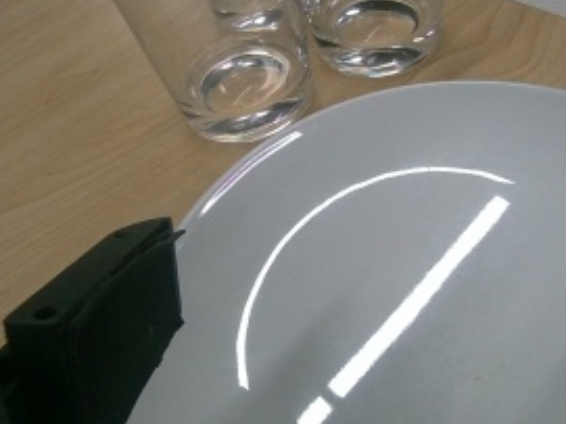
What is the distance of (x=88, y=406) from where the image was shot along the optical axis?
66mm

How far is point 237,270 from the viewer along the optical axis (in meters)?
0.154

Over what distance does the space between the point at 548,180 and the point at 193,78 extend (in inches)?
5.40

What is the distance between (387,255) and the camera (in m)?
0.152

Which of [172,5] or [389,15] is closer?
[172,5]

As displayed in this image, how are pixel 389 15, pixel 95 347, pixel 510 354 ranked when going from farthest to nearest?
1. pixel 389 15
2. pixel 510 354
3. pixel 95 347

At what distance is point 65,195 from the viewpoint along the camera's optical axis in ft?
0.691

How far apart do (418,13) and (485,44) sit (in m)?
0.044

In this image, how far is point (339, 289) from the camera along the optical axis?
14.8 centimetres

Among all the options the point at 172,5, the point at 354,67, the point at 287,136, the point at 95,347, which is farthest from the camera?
the point at 354,67

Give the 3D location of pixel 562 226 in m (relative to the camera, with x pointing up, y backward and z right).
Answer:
(-0.005, -0.144, 0.094)

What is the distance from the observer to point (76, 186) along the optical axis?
21.2cm

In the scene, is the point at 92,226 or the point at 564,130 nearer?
the point at 564,130

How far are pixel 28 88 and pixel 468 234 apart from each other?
0.247 metres

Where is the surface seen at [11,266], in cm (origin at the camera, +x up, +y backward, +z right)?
(-2.2, -19.3, -10.9)

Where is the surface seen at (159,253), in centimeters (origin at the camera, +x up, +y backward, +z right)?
(-0.8, -8.5, -2.2)

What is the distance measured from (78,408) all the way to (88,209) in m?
0.151

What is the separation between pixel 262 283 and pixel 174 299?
6.5 cm

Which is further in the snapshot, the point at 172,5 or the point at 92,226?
the point at 92,226

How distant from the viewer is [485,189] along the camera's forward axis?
15.7 cm

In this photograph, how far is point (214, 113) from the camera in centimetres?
19.3

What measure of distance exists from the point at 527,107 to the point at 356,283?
0.298 feet

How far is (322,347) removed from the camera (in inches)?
5.45
